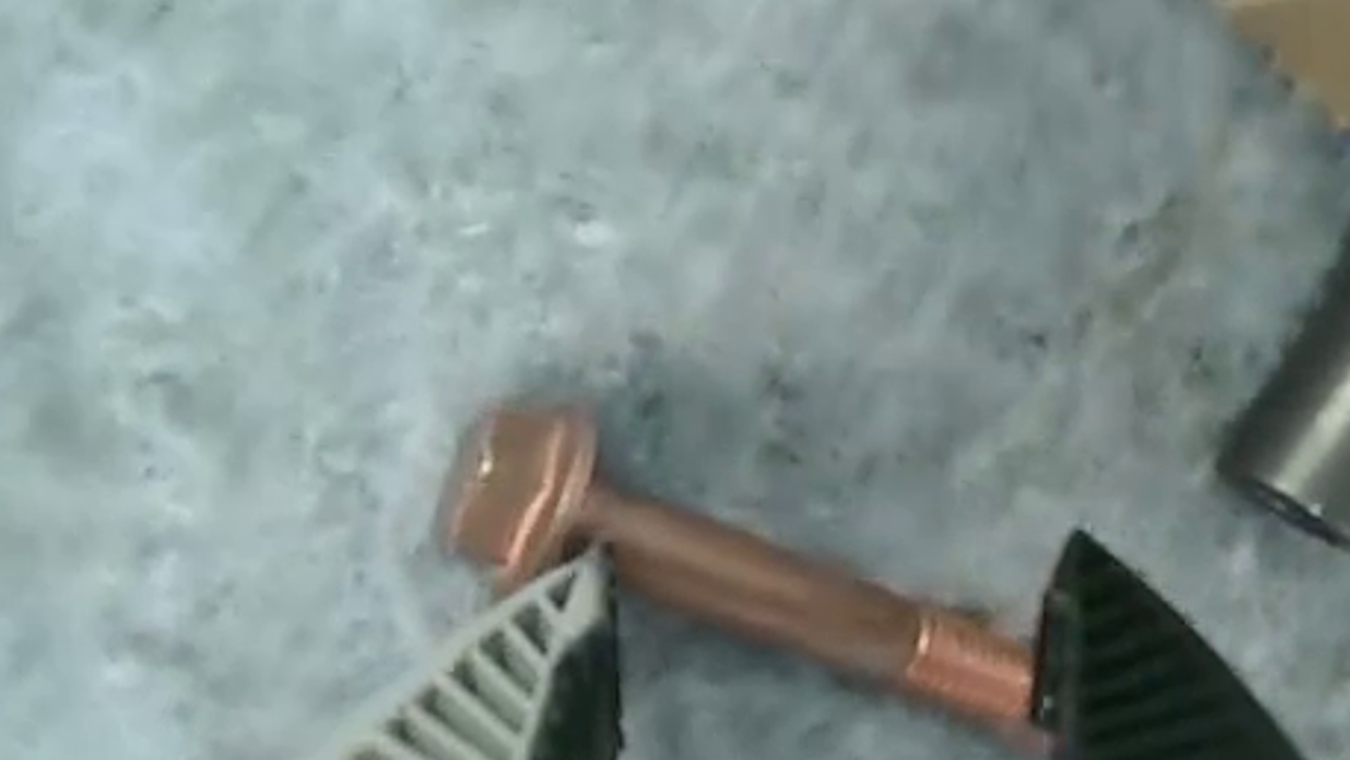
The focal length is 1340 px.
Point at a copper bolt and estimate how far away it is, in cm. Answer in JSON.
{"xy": [529, 496], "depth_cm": 12.6}
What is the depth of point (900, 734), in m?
0.147
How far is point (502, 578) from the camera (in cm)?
12.8
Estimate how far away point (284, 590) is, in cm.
13.3
